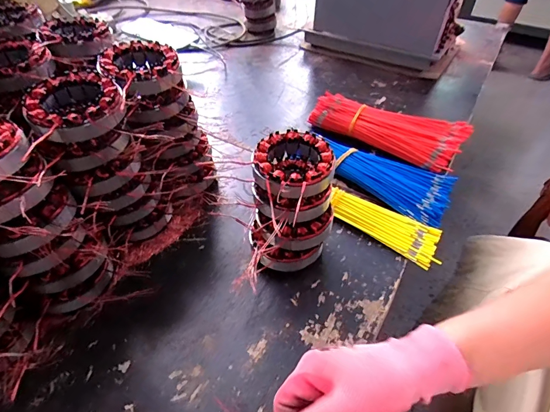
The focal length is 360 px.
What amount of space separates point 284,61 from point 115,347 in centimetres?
73.6

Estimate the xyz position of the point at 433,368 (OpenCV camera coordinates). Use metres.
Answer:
(0.114, 0.117, 0.257)

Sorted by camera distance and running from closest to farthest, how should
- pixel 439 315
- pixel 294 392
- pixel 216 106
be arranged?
pixel 294 392 < pixel 439 315 < pixel 216 106

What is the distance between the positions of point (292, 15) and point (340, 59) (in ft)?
1.15

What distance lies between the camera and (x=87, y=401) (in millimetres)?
324

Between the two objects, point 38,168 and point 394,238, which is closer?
point 38,168

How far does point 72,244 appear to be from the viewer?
0.35 meters

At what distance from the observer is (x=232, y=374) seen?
33.9 cm

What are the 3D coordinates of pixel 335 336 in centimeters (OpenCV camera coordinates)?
(6.2, 13.3, 36.3)

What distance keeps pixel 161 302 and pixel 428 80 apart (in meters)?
0.70

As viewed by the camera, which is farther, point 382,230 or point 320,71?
point 320,71

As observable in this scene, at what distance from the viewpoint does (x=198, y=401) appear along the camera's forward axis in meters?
0.32

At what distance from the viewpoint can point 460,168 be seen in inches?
58.86

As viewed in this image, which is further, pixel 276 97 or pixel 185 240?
pixel 276 97

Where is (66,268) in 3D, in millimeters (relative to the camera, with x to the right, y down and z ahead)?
(-208, 63, 354)

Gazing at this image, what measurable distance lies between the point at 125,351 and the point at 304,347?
0.18 m

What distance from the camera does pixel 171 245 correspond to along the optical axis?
455 millimetres

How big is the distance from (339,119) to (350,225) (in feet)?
0.70

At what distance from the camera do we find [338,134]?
613 millimetres

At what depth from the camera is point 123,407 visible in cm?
31.9

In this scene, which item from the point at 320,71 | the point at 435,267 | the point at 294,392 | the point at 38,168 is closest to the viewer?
the point at 294,392

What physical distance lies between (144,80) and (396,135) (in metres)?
0.38

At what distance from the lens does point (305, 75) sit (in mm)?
821
